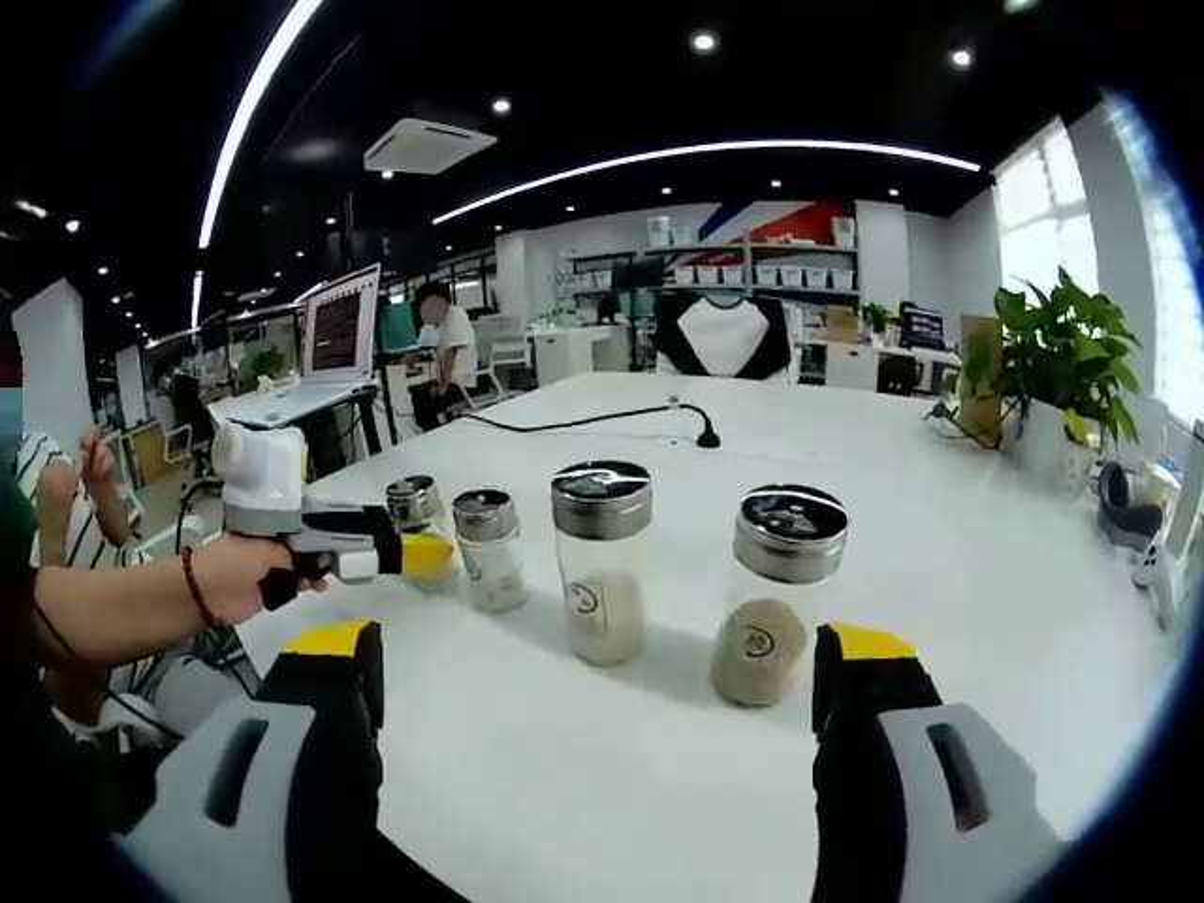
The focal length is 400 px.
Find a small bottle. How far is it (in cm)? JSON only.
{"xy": [493, 548], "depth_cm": 25.6}
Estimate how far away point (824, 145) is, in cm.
227.0
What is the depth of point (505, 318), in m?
3.428
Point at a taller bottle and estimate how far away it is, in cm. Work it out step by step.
Position in the image: (602, 561)
Endpoints: (559, 563), (640, 563)
Span in the image = 640 - 559 = 81 px
Physical span ≈ 4.4 cm
Distance from the camera = focal length * physical span / span in the image = 400 * 4.4 / 81 = 21.7 cm
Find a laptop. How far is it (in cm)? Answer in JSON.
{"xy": [341, 324], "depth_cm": 70.3}
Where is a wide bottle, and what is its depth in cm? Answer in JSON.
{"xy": [776, 593], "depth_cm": 15.2}
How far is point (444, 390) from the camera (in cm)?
228.1
